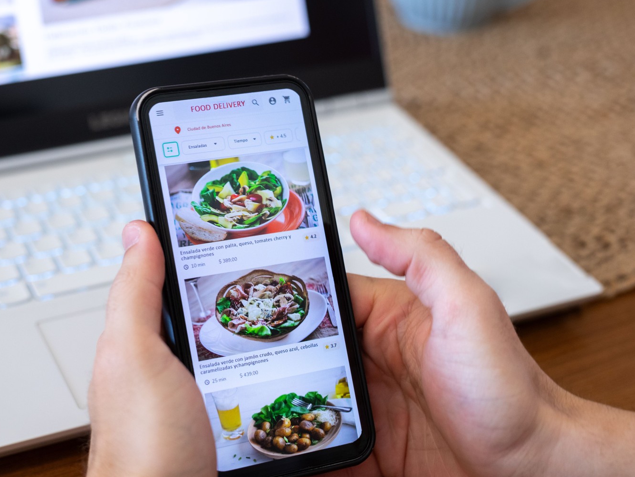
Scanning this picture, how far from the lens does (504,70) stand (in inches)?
32.5

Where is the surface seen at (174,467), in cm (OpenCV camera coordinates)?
(-6, 10, 32)

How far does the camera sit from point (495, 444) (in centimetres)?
37

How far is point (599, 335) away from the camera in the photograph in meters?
0.51

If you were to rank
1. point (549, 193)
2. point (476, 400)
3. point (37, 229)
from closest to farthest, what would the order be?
point (476, 400) → point (37, 229) → point (549, 193)

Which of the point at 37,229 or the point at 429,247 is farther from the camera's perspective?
the point at 37,229

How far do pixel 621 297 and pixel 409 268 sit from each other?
231 mm

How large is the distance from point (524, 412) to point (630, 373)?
157mm

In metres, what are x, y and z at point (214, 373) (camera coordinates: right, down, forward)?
(-0.05, 0.07, 0.37)

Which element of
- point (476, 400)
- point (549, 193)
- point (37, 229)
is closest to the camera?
point (476, 400)

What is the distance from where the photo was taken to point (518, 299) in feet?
1.61

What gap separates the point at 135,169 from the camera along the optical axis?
604mm

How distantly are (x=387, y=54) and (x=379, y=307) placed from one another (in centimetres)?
50

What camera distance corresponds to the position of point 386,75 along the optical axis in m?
0.69

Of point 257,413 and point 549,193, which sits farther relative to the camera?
point 549,193

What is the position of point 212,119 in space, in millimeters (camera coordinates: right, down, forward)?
(-57, -64, 388)

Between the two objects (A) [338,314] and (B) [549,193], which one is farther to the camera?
(B) [549,193]

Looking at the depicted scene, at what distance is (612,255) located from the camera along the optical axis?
58 cm

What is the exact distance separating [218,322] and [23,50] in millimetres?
322

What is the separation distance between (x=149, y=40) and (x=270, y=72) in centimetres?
11

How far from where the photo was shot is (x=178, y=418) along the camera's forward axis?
1.08 ft

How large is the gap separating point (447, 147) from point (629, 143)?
17cm

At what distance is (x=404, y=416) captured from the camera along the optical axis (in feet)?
1.35
